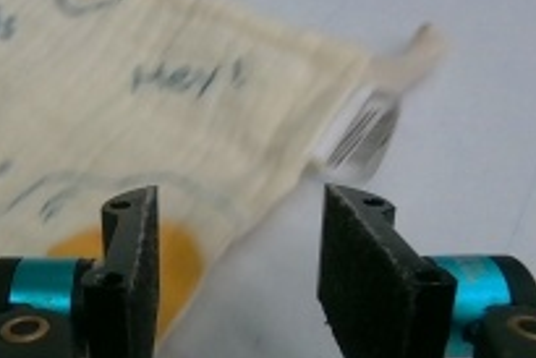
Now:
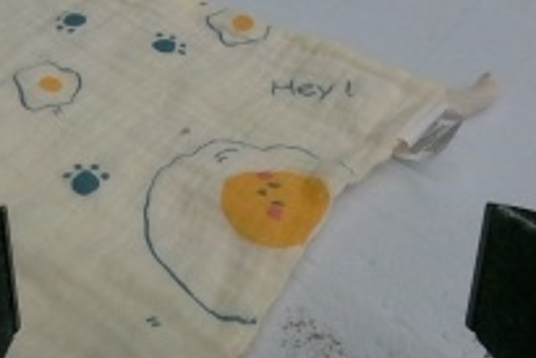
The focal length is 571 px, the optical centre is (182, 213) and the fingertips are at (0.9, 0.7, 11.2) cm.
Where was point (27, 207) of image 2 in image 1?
out of view
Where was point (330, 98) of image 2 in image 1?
[214, 91]
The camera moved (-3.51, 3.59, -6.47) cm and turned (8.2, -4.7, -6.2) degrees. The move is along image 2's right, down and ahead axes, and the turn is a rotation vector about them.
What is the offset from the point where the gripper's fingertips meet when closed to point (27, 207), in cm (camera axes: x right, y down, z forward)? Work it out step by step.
Same point in image 1: out of view, so can't triangulate
Estimated depth ~ 19.1 cm
Right of the camera = (x - centre x) * depth / focal length = (27 - 182) * 19.1 / 571 = -5.2 cm
Down from the camera = (y - centre y) * depth / focal length = (207 - 213) * 19.1 / 571 = -0.2 cm
Offset = (right, down, depth) - fingertips = (-5.2, -0.2, 19.1) - (0.9, 0.7, 11.2) = (-6.1, -0.9, 7.9) cm
Would the fingertips close on that exact spot? no
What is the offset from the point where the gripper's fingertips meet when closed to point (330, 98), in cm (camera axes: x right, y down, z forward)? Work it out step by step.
Same point in image 1: (214, 91)
Lens distortion: small
With the camera's turn undone = (214, 91) rotated by (-8.2, 4.7, 6.2) degrees = (269, 180)
Disparity in y = 180 - 98 = 82 px
Pixels from centre = 180 - 213 = -33 px
Depth = (focal length * move down - pixels from centre * move ahead) / disparity = (571 * 3.59 - (-33) * (-6.47)) / 82 = (2049.89 - 213.51) / 82 = 1836.38 / 82 = 22.4 cm
Right of the camera = (x - centre x) * depth / focal length = (330 - 182) * 22.4 / 571 = 5.8 cm
Down from the camera = (y - centre y) * depth / focal length = (98 - 213) * 22.4 / 571 = -4.5 cm
Offset = (right, down, depth) - fingertips = (5.8, -4.5, 22.4) - (0.9, 0.7, 11.2) = (4.9, -5.2, 11.2) cm
Would the fingertips close on that exact spot? no
